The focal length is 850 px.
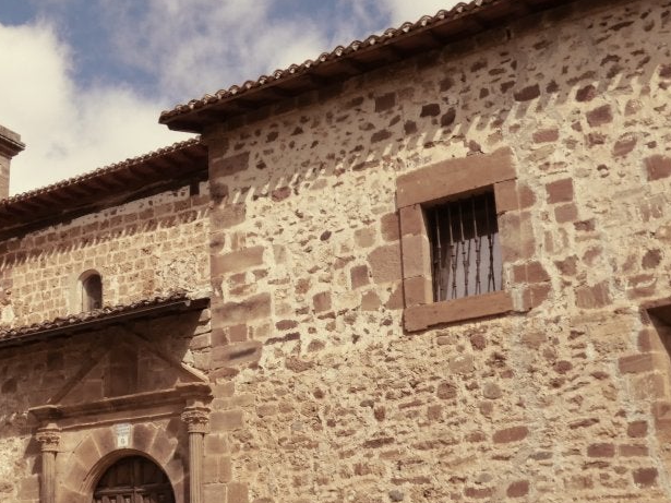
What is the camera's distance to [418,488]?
791 cm

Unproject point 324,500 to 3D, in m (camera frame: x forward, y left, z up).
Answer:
(8.38, 0.11, -2.53)

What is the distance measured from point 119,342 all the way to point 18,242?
5688 mm

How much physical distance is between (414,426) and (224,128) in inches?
177

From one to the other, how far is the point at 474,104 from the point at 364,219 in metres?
1.59

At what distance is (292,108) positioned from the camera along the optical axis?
10.1 m

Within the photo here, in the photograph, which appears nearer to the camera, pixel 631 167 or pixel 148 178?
pixel 631 167

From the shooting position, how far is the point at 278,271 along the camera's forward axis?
9.53 metres

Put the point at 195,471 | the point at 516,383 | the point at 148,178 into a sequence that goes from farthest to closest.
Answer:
the point at 148,178 > the point at 195,471 > the point at 516,383

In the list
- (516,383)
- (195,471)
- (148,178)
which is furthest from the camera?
(148,178)

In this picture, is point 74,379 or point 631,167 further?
point 74,379

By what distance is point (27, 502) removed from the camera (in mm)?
10887

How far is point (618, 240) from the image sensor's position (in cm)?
773

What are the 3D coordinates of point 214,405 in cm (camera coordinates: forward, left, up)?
(954, 139, -177)

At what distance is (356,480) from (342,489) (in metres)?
0.18

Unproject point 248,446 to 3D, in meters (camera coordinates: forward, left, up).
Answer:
(9.08, 0.96, -2.15)

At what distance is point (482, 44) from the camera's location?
9031 mm

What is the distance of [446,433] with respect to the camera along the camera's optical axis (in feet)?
26.0

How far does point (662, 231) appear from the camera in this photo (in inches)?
298

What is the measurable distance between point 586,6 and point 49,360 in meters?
7.86

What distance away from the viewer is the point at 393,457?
8.14m

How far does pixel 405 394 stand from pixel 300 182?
281cm

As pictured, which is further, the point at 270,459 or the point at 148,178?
the point at 148,178
